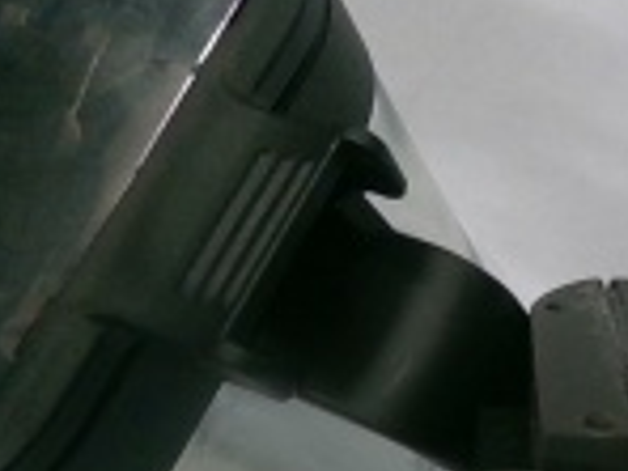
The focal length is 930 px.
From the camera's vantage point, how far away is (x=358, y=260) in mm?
88

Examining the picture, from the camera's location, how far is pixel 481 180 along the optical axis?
0.182 meters

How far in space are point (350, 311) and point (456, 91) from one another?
0.112 metres

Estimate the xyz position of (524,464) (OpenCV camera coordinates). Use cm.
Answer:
(2.0, 2.2, 8.5)

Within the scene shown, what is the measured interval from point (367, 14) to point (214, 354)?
0.137 m

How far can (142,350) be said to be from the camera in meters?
0.096

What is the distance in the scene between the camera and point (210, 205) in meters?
0.094

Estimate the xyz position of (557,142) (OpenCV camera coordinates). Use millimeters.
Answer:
(48, -19, 178)

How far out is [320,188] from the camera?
97mm

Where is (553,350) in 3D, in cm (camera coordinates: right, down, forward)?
(2.3, 1.1, 8.8)

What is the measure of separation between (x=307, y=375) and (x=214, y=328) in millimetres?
13

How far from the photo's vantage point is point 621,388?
0.079 metres

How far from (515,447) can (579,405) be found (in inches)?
0.45

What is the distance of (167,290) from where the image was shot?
94mm

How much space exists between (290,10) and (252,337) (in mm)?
33

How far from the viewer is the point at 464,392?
3.47 inches

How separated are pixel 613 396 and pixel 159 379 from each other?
4.6 centimetres

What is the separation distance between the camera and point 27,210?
10.0 cm

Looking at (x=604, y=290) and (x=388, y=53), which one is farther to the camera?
(x=388, y=53)
